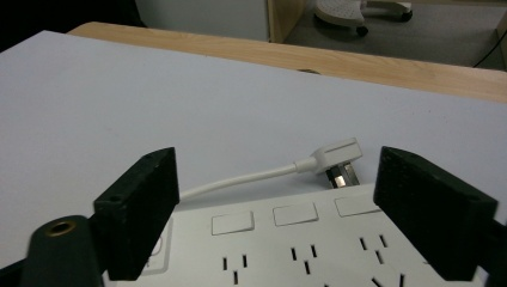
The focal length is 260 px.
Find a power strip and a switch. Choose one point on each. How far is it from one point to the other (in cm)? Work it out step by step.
Power strip: at (317, 239), depth ≈ 16.7 cm
Switch: at (300, 213), depth ≈ 17.9 cm
Offset in the image plane ≈ 1.6 cm
Depth offset = 17.9 - 16.7 = 1.2 cm
Total distance = √(offset in the image plane² + depth offset²) = √(1.6² + 1.2²) = 2.0 cm
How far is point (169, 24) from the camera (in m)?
1.571
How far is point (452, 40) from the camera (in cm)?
145.3
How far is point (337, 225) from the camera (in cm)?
17.1
